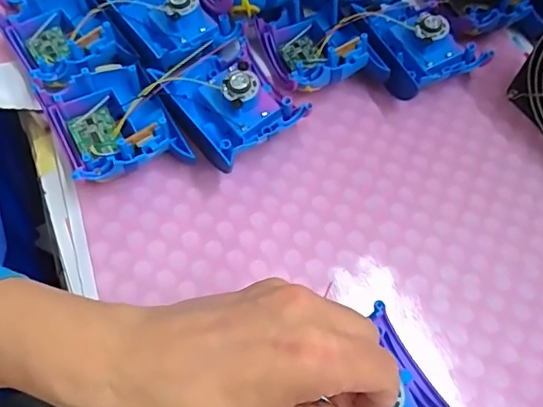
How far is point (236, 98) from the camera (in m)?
0.360
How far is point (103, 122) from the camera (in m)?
0.345
